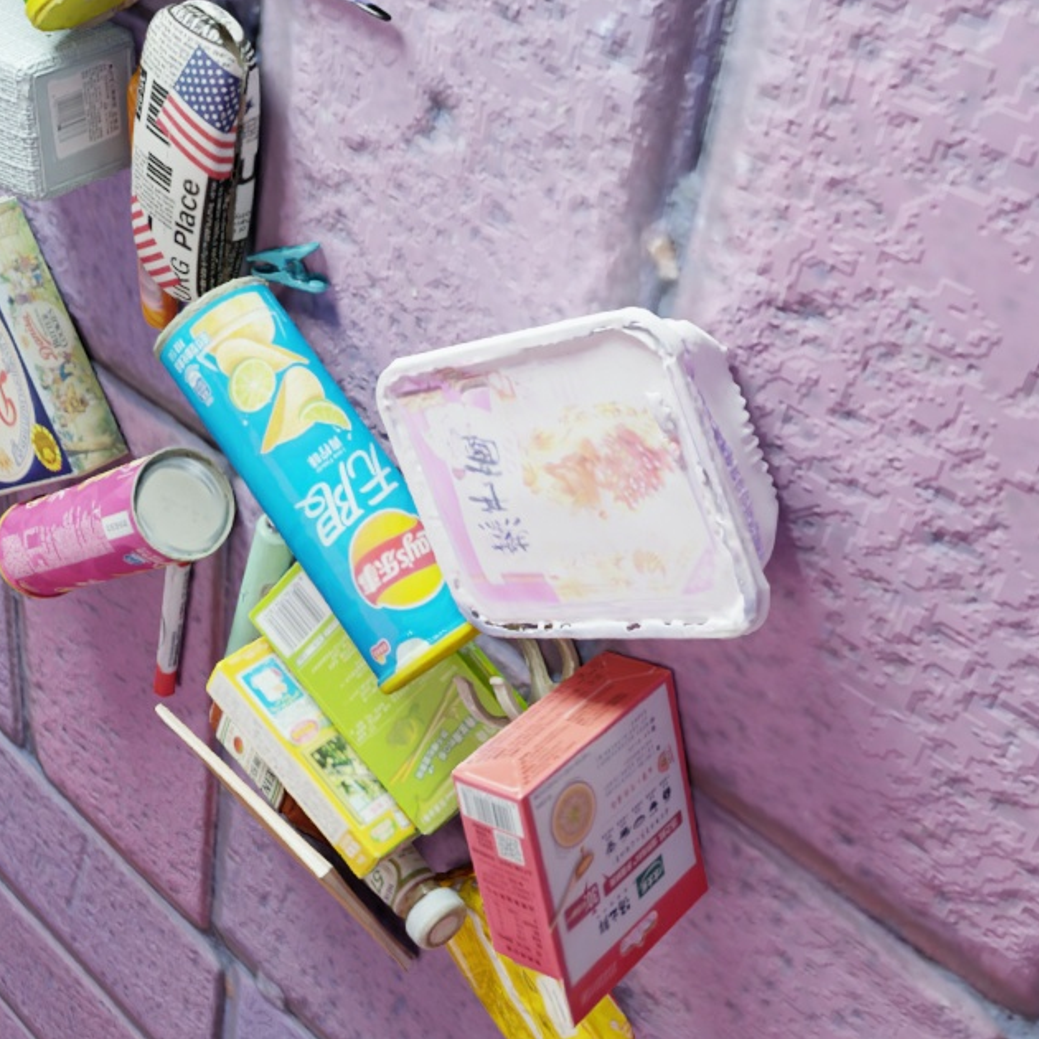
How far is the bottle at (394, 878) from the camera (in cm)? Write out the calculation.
Edges: (210, 708), (446, 944)
True size: about 19.5 cm
Apparent size = sqrt((446 - 210)^2 + (944 - 708)^2) = 334 px
Focal length: about 1510 px
Distance = focal length * true size / apparent size = 1510 * 19.5 / 334 = 88.2 cm
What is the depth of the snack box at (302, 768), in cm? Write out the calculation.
Edges: (219, 663), (382, 860)
True size: about 14.3 cm
Apparent size = sqrt((382 - 219)^2 + (860 - 663)^2) = 256 px
Distance = focal length * true size / apparent size = 1510 * 14.3 / 256 = 84.3 cm
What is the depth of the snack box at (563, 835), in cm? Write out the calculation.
Edges: (551, 691), (613, 989)
True size: about 14.1 cm
Apparent size = sqrt((613 - 551)^2 + (989 - 691)^2) = 304 px
Distance = focal length * true size / apparent size = 1510 * 14.1 / 304 = 70.0 cm
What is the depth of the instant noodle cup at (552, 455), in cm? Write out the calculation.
Edges: (403, 472), (771, 475)
True size: about 15.6 cm
Apparent size = sqrt((771 - 403)^2 + (475 - 472)^2) = 368 px
Distance = focal length * true size / apparent size = 1510 * 15.6 / 368 = 64.0 cm
